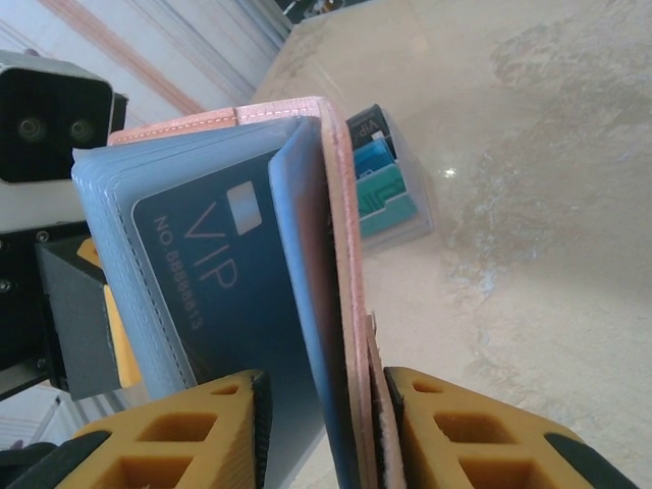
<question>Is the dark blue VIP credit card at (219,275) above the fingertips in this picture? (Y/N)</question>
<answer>Y</answer>
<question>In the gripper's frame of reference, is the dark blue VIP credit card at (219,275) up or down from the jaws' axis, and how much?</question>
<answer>up by 0.025 metres</answer>
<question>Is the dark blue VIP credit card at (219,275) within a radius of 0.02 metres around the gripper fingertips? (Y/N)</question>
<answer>N</answer>
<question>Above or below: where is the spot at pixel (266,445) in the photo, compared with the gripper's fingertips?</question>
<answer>below</answer>
